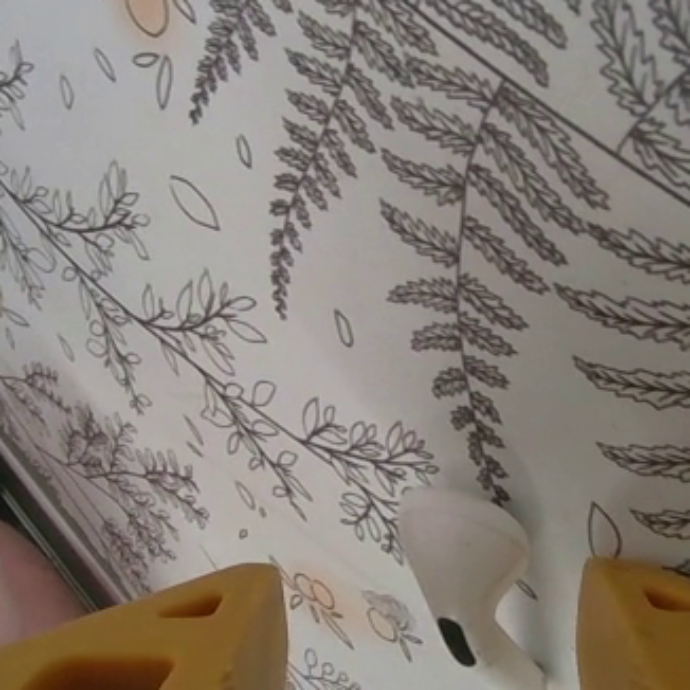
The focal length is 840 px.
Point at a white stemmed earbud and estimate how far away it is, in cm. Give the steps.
Position in the image: (464, 566)
Endpoints: (457, 489), (483, 677)
Size in the image = √((483 - 457)² + (677 - 489)²) = 190 px
Real size ≈ 2.3 cm
Depth = focal length × real size / size in the image = 840 × 2.3 / 190 = 10.2 cm
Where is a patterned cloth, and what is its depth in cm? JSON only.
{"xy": [638, 111], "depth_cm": 7.2}
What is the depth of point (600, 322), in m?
0.08
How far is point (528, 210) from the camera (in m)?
0.08
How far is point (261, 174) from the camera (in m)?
0.11
